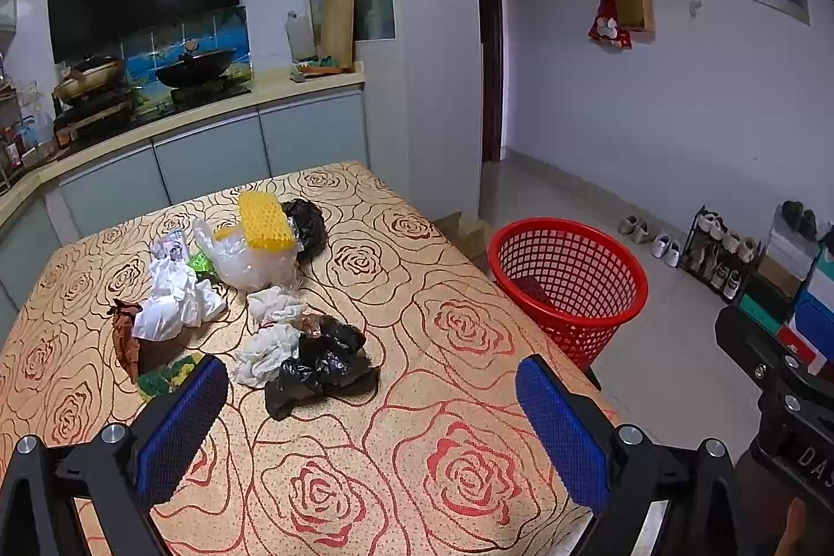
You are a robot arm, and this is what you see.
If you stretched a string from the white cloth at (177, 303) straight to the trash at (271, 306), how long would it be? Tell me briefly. About 10 cm, straight-line.
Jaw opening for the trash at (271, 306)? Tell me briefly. Maybe 5 cm.
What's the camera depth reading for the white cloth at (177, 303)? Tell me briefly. I'd say 30 cm.
